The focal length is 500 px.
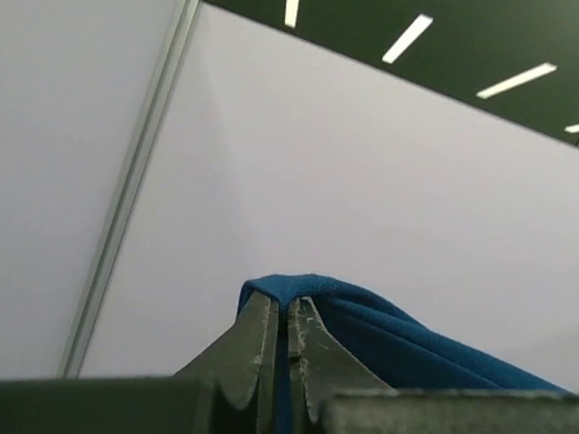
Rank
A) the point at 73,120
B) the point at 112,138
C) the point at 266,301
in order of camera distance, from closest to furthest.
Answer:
the point at 266,301
the point at 73,120
the point at 112,138

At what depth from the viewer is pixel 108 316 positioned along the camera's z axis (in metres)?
0.840

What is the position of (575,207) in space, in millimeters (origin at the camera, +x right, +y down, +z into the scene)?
(490, -16, 849)

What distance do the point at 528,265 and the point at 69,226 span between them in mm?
737

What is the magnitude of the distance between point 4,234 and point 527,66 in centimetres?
332.3

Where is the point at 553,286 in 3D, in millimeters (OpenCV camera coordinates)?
(459, 122, 855)

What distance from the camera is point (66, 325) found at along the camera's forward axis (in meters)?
0.788

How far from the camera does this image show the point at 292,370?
89 mm

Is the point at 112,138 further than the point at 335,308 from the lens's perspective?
Yes

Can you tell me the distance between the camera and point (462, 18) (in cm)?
297.8

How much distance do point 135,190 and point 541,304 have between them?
0.716 metres

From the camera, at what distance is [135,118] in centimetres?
80.1

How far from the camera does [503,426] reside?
0.032 m

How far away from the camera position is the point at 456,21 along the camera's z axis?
3017 mm

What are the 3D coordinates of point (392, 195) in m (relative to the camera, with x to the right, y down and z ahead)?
(0.172, -0.035, 0.841)

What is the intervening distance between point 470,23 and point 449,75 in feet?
1.825

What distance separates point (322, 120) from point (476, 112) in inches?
10.13

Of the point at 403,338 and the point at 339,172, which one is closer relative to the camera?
the point at 403,338

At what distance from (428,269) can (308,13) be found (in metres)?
3.015

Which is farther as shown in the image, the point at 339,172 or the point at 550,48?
the point at 550,48

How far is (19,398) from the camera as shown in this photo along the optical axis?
33 millimetres

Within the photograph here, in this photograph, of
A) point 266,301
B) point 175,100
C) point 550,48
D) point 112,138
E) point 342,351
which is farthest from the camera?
point 550,48

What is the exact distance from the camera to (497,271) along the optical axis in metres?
0.852
